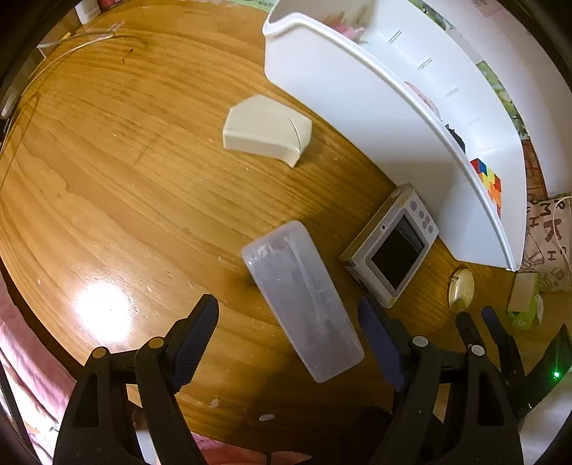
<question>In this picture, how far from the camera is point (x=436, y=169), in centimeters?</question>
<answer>Close to 12.3 cm.</answer>
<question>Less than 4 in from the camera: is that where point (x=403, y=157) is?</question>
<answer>No</answer>
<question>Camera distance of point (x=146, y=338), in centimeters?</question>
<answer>That's 13.1 cm.</answer>
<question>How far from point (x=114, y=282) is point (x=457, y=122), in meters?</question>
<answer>It's about 0.453 m.</answer>
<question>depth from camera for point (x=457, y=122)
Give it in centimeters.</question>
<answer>Its depth is about 22.1 cm.</answer>
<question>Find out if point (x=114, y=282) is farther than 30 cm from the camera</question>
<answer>No</answer>
